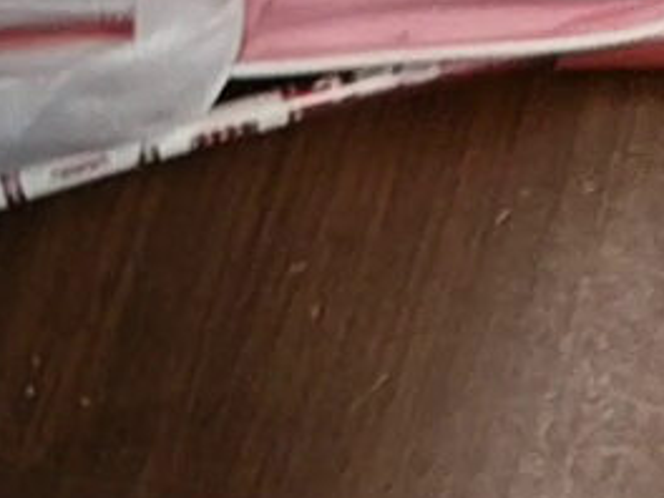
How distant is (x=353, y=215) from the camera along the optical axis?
0.521 feet

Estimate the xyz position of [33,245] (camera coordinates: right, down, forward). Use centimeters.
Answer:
(-5.5, -0.2, 15.1)

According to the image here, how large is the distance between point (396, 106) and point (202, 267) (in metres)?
0.050

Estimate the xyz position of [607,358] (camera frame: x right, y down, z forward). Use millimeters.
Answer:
(53, 19, 157)

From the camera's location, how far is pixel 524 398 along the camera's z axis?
0.502 ft

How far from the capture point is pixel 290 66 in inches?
5.19

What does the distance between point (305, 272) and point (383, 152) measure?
0.094 feet

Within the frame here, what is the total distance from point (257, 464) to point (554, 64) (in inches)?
3.79

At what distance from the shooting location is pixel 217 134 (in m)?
0.146

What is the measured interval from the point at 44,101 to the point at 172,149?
0.026 m

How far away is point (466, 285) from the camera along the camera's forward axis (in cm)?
15.8

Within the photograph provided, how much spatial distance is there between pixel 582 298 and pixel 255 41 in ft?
0.258

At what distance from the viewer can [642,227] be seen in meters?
0.166

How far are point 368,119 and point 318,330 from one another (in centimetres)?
4.3

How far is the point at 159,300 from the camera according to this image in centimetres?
15.0

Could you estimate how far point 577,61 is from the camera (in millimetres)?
160

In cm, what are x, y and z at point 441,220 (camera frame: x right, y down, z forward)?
(2.1, -0.6, 16.1)

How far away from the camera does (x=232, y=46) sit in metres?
0.123
